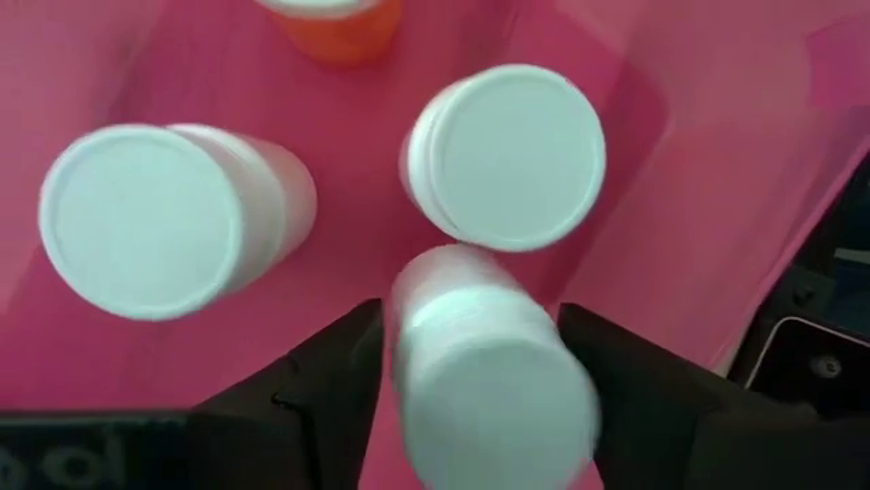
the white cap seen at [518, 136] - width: 3 cm
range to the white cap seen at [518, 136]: 8 cm
